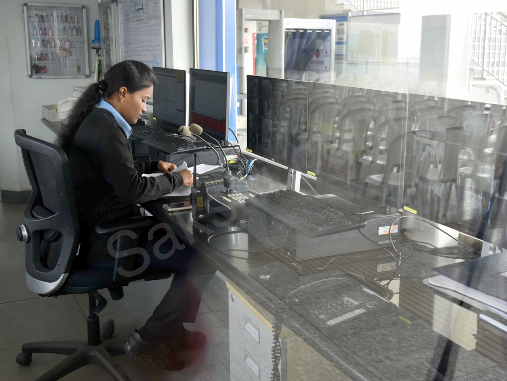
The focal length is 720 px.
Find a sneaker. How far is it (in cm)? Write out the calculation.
Pixel: (155, 351)
Endpoints: (126, 342), (184, 361)
Size in the image = √((184 - 126)² + (361 - 342)²) = 61 px
Real size ≈ 23.1 cm
Depth = focal length · real size / size in the image = 720 · 23.1 / 61 = 272.7 cm
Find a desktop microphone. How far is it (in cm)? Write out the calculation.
Pixel: (227, 172)
Endpoints: (194, 122), (231, 191)
Size in the image = √((231 - 194)² + (191 - 122)²) = 78 px
Real size ≈ 29.8 cm
Depth = focal length · real size / size in the image = 720 · 29.8 / 78 = 275.1 cm
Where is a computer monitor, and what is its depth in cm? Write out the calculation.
Pixel: (358, 144)
Endpoints: (341, 86), (377, 211)
Size in the image = √((377 - 341)² + (211 - 86)²) = 130 px
Real size ≈ 40.0 cm
Depth = focal length · real size / size in the image = 720 · 40.0 / 130 = 221.5 cm
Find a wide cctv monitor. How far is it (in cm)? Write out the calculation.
Pixel: (278, 120)
Endpoints: (269, 78), (287, 165)
Size in the image = √((287 - 269)² + (165 - 78)²) = 89 px
Real size ≈ 32.0 cm
Depth = focal length · real size / size in the image = 720 · 32.0 / 89 = 258.9 cm
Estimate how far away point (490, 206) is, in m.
1.875
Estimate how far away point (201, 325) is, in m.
3.084
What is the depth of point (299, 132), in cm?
249.1
